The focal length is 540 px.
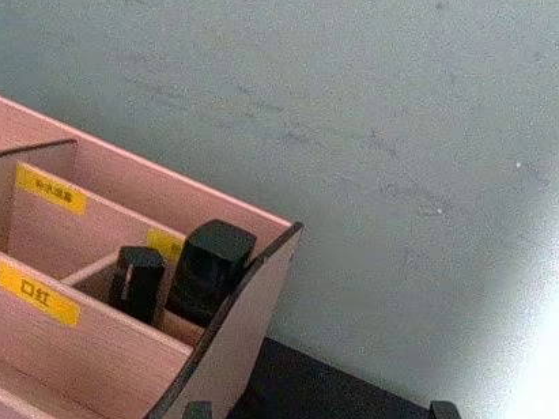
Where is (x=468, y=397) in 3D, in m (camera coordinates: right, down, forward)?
(0.158, 0.157, 0.431)

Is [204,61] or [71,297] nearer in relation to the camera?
[71,297]

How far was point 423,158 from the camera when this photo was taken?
391mm

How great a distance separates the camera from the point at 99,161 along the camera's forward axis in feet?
1.195

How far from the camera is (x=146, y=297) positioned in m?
0.272

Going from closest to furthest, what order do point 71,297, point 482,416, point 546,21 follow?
point 71,297 < point 546,21 < point 482,416

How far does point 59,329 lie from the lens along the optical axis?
0.856 feet

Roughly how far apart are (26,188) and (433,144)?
27.1 cm

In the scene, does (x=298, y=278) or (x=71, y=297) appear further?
(x=298, y=278)

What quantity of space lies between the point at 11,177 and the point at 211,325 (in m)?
0.167

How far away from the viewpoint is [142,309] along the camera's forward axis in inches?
10.77

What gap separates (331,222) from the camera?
1.390 ft

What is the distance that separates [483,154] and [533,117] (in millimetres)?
40

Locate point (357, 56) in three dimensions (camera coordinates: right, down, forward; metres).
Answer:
(0.055, -0.108, 0.385)

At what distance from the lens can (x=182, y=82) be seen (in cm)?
42.9

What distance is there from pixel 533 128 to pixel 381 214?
0.122 meters

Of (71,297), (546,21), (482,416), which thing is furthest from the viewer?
(482,416)

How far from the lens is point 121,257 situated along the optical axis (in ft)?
0.884

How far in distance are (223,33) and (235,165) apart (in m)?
0.099

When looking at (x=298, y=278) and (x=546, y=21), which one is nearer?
(x=546, y=21)

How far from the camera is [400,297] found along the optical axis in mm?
424

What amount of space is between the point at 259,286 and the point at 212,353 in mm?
48

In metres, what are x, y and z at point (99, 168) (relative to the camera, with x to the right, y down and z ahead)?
(-0.120, -0.027, 0.366)
